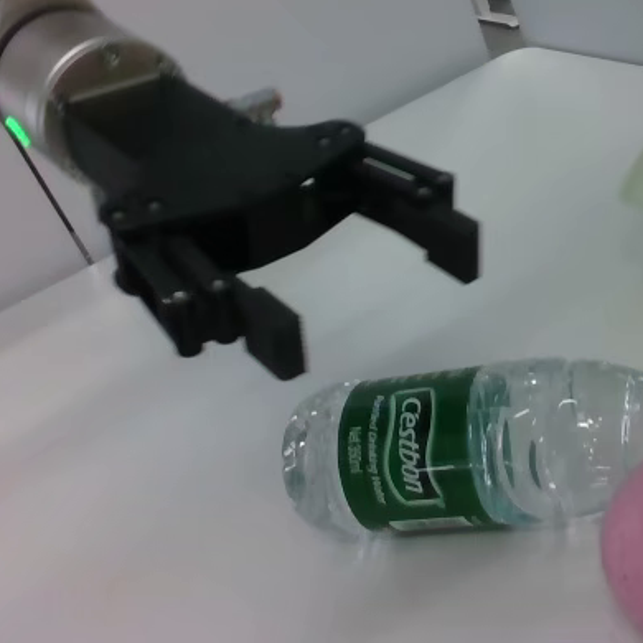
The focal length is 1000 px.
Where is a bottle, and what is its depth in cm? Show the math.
Position in the image: (521, 444)
Endpoints: (516, 361), (527, 525)
Size in the image = sqrt((527 - 516)^2 + (525 - 361)^2) = 164 px
Physical size ≈ 6.1 cm
Distance = focal length * physical size / size in the image = 1000 * 6.1 / 164 = 37.2 cm
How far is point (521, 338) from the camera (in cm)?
50.5
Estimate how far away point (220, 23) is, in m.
0.82
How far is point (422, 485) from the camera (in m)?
0.36
